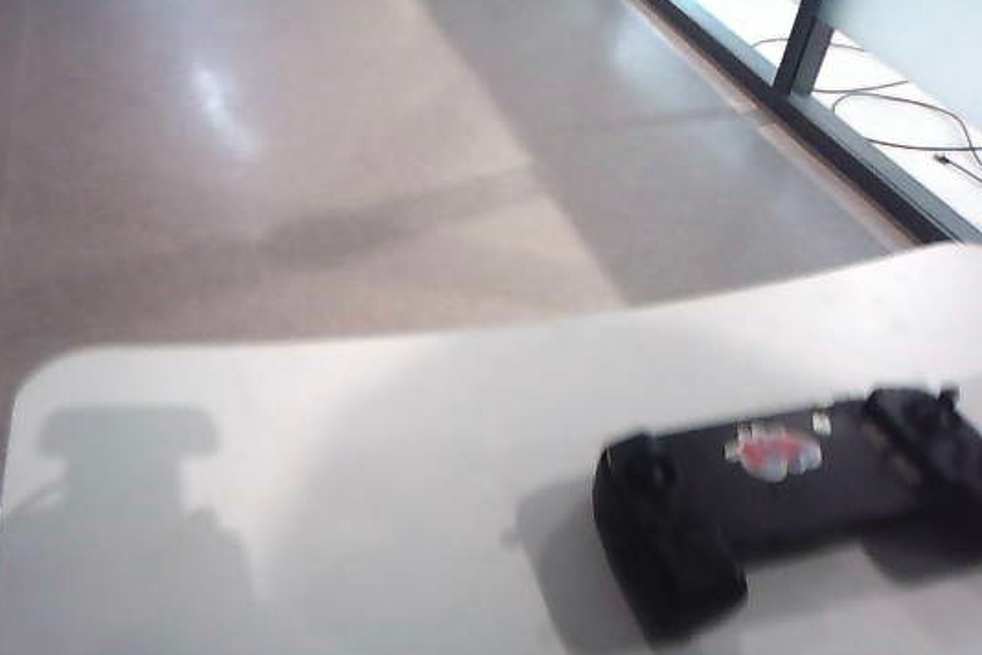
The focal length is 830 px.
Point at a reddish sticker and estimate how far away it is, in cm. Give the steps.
Location: (771, 451)
Endpoints: (725, 449), (820, 457)
Apparent span = sqrt((820 - 725)^2 + (457 - 449)^2) = 95 px
Actual span: about 5.1 cm
Depth = focal length * actual span / apparent span = 830 * 5.1 / 95 = 44.6 cm
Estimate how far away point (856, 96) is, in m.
2.252
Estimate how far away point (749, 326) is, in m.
0.570
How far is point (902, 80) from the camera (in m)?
2.242
